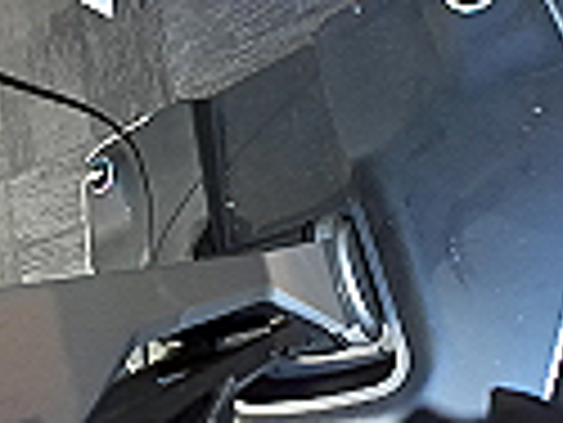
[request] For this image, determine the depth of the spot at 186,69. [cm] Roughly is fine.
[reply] Roughly 88 cm
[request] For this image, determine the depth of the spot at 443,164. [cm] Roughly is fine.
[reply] Roughly 39 cm
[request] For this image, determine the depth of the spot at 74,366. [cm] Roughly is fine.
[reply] Roughly 13 cm
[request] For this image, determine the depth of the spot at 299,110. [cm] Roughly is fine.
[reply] Roughly 51 cm
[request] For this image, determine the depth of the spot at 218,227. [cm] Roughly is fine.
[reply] Roughly 51 cm
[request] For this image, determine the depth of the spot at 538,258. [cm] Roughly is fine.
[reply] Roughly 34 cm
